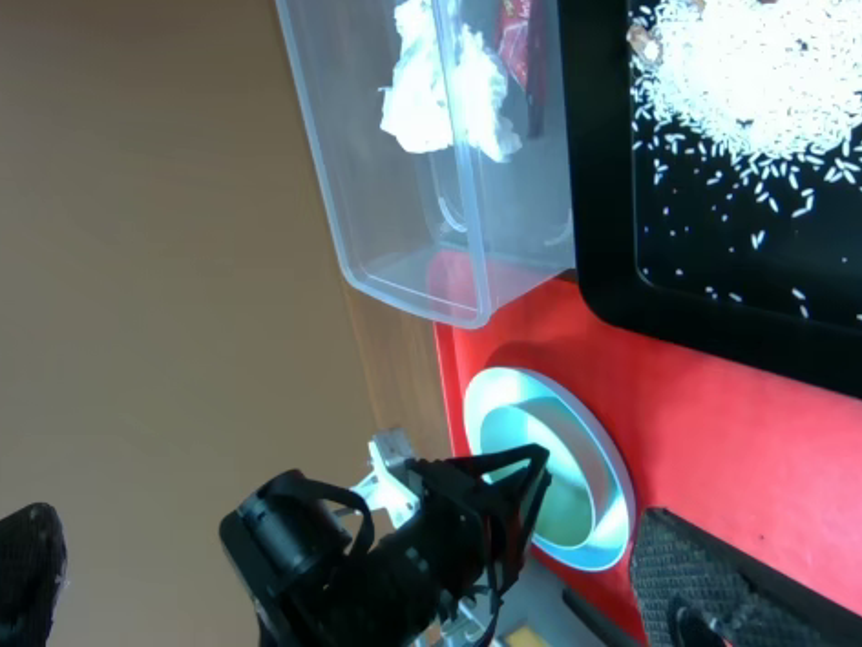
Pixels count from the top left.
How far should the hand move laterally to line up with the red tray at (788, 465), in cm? Looks like 24.1 centimetres right.
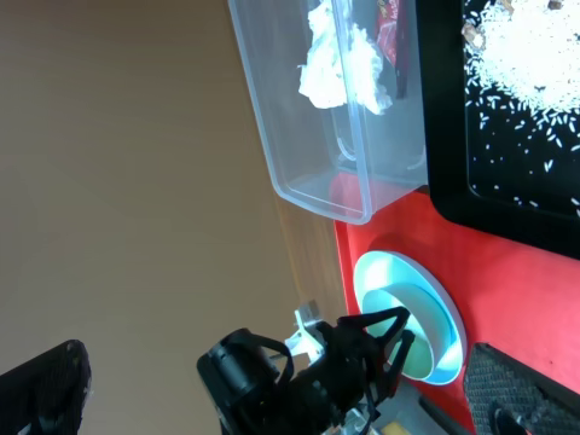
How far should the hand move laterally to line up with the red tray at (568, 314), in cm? Looks like 24.1 centimetres right.
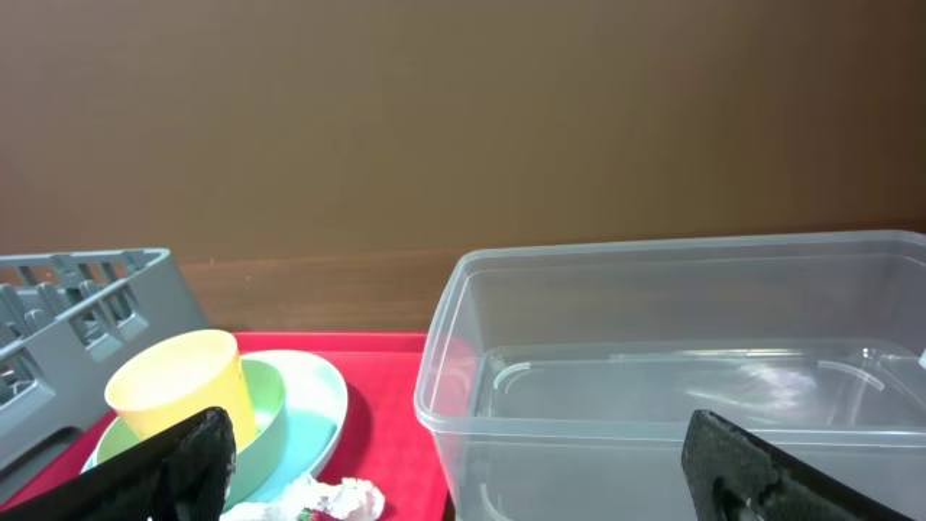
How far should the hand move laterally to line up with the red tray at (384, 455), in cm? Looks like 5.2 centimetres left.
